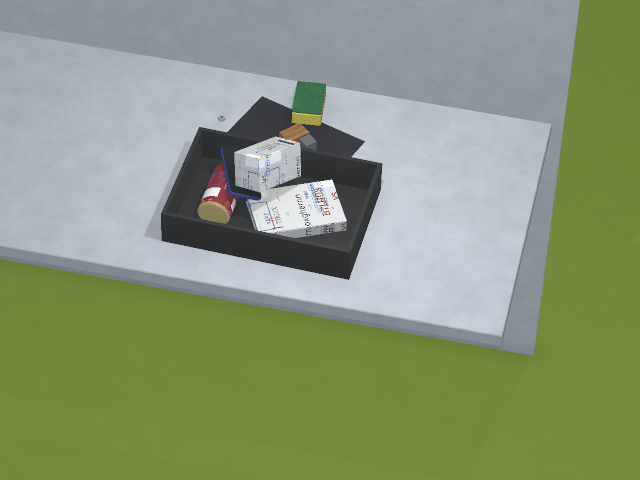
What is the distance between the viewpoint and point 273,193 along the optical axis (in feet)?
16.21

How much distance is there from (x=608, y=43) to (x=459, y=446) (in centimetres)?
151.5

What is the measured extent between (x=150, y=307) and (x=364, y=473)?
2.374ft

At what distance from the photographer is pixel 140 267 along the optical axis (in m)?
4.83

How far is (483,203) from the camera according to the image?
497.8 centimetres

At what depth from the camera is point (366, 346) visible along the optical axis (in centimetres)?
597.1

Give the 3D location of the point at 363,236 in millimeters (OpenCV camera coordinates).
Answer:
(86, -7, 4891)

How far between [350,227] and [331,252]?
15.1cm

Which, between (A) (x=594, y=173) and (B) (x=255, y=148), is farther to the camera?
(A) (x=594, y=173)

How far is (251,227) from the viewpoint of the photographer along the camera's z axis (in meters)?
4.91

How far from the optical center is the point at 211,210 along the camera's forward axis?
4.87 metres

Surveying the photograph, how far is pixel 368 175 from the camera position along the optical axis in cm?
496.5

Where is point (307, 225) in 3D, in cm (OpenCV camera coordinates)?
(-2.5, -2.8, 488.1)

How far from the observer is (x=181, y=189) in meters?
4.92

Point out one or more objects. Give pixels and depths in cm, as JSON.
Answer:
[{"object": "book", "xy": [298, 210], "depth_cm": 491.0}, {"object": "block", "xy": [294, 132], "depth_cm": 507.7}]

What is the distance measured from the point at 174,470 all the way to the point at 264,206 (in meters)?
1.00

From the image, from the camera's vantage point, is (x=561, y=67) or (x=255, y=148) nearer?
(x=255, y=148)

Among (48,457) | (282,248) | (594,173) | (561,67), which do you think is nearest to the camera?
(282,248)
